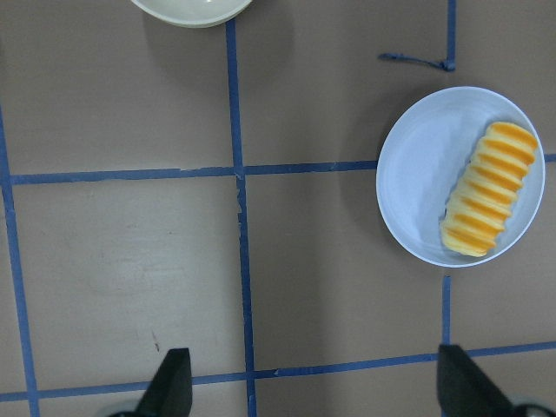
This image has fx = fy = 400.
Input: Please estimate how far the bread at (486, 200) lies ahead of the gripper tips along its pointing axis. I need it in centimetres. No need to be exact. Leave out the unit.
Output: 28
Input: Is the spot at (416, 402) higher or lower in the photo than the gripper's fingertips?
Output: lower
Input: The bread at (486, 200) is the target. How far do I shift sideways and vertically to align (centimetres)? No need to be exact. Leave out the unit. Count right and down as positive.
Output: 21, -4
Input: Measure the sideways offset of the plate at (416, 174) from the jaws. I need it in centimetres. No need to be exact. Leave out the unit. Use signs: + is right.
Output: 14
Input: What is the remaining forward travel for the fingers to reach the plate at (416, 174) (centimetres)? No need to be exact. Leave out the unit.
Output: 32
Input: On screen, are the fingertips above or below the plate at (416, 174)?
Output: below
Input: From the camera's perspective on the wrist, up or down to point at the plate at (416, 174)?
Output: up
